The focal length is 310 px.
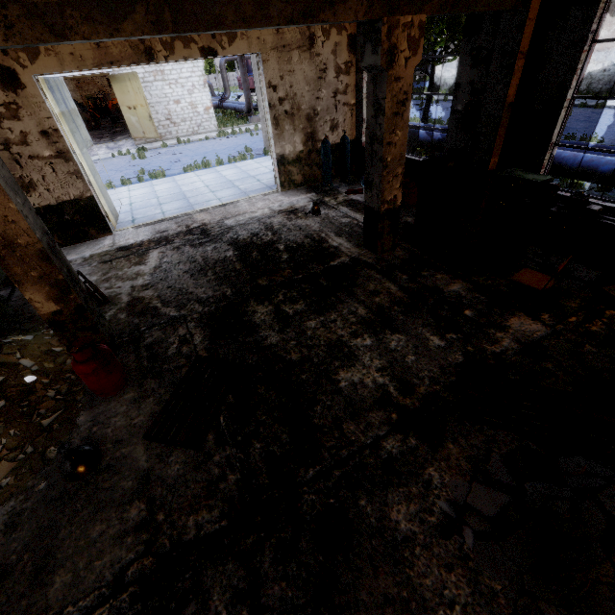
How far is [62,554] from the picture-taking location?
300 centimetres

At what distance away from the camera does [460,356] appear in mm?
4453

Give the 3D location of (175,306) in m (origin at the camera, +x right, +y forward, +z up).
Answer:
(-2.63, 6.11, 0.03)

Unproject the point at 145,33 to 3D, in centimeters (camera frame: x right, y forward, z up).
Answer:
(-186, 353, 315)

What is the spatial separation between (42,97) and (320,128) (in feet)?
24.7

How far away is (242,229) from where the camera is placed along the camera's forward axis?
878cm

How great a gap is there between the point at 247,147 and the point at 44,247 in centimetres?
1545

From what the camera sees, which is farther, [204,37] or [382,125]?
[204,37]

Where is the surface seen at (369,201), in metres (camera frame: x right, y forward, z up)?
(1.30, 6.46, 2.23)

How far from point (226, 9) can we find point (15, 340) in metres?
5.84

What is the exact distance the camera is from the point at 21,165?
7.65 m

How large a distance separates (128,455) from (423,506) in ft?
11.1

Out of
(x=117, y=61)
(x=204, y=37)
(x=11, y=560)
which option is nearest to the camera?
(x=11, y=560)

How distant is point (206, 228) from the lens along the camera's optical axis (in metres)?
9.09

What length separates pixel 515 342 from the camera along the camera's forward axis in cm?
457

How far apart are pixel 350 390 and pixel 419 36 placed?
5540 mm

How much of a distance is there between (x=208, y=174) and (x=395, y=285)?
1207cm

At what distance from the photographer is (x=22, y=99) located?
7090 millimetres

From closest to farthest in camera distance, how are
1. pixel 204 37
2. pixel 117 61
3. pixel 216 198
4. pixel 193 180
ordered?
pixel 117 61, pixel 204 37, pixel 216 198, pixel 193 180

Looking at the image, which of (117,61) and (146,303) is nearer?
(146,303)

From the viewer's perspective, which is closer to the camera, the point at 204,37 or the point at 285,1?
the point at 285,1

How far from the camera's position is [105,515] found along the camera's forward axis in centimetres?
324

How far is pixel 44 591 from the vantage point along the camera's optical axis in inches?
110
